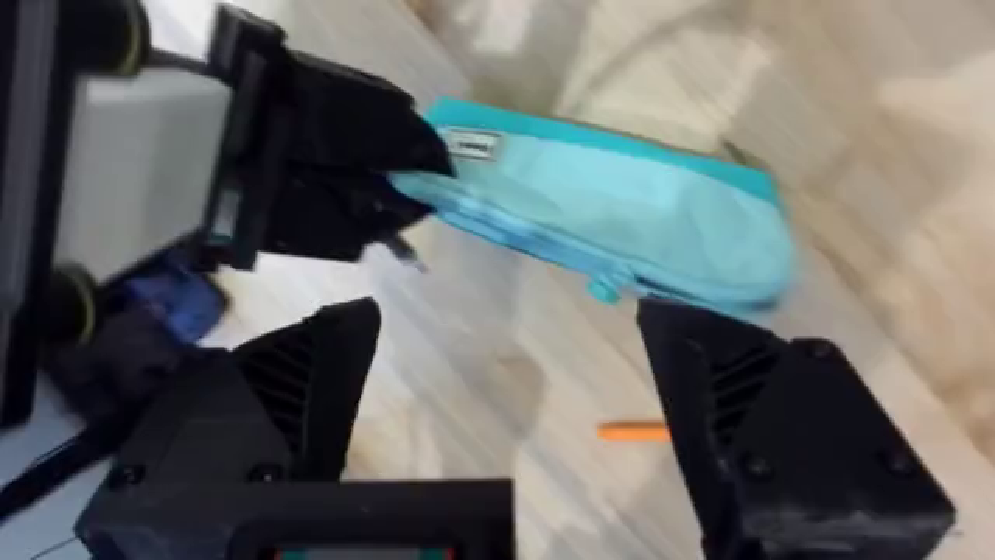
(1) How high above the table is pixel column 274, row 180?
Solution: Its height is 16.0cm.
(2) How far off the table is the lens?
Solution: The camera is at 34.5cm.
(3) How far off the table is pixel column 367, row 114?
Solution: Its height is 12.3cm.
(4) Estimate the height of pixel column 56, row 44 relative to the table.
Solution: It's 27.3cm up.
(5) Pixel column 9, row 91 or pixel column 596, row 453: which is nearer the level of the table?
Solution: It's pixel column 596, row 453.
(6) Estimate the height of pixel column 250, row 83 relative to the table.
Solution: Its height is 16.6cm.
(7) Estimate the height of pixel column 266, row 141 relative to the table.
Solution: Its height is 16.3cm.
